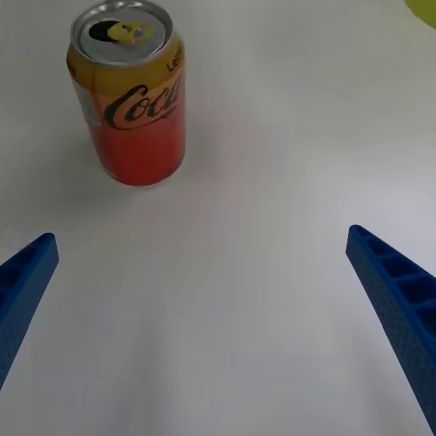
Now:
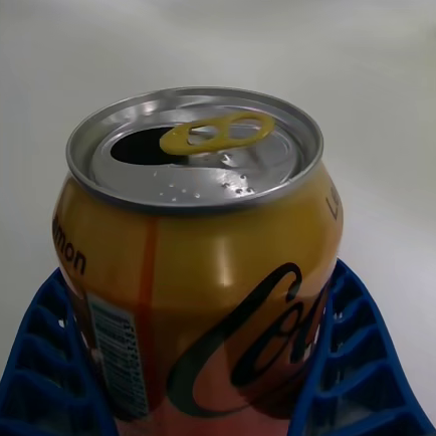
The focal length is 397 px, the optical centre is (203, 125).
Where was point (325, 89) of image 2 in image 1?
[283, 0]
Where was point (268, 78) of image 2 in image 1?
out of view
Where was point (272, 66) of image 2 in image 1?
out of view
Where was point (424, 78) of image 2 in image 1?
[361, 9]
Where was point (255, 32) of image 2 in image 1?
out of view
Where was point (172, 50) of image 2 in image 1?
out of view
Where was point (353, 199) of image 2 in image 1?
[256, 77]
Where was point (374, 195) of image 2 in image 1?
[270, 78]
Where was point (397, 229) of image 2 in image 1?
[271, 100]
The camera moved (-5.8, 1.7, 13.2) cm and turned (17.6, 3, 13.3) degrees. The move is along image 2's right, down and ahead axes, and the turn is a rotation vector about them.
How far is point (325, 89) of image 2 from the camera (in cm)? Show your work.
Same point in image 1: (283, 0)
Lens distortion: small
Corrected for the turn = (283, 0) rotated by (-17.6, -3, -13.3) degrees = (243, 114)
Disparity in x = 243 - 325 = -82 px
Pixels from centre = 243 - 203 = 40 px
Depth = (focal length * move right - pixels from centre * move ahead) / disparity = (397 * (-5.8) - 40 * 13.2) / (-82) = (-2302.6 - 528) / (-82) = -2830.6 / (-82) = 34.5 cm
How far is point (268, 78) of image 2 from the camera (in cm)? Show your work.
Same point in image 1: out of view, so can't triangulate
Depth ~ 36.0 cm
